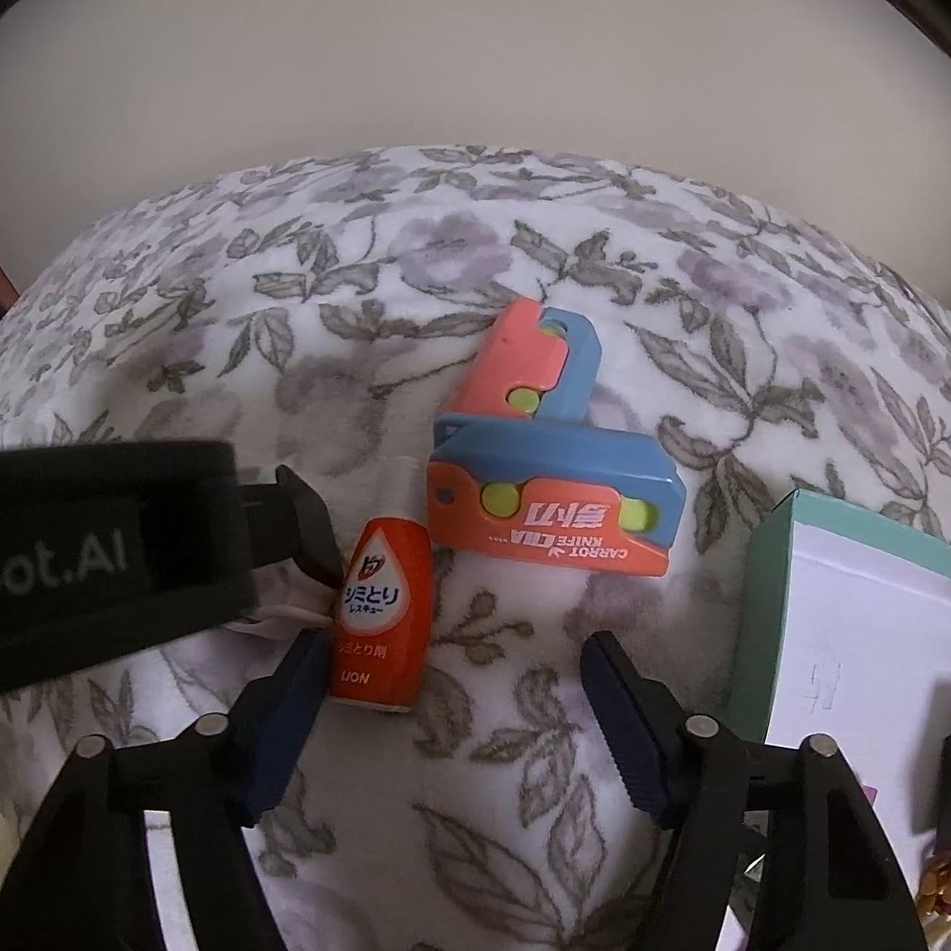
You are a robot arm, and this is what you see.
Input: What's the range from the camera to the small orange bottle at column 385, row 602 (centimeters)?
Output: 11.6 centimeters
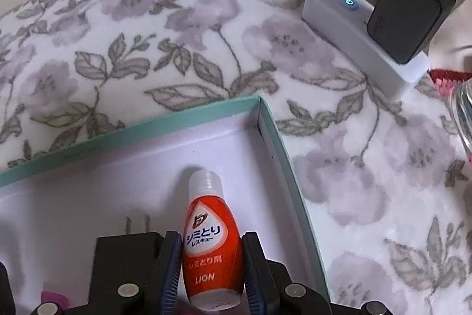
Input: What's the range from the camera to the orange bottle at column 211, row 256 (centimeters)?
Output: 10.8 centimeters
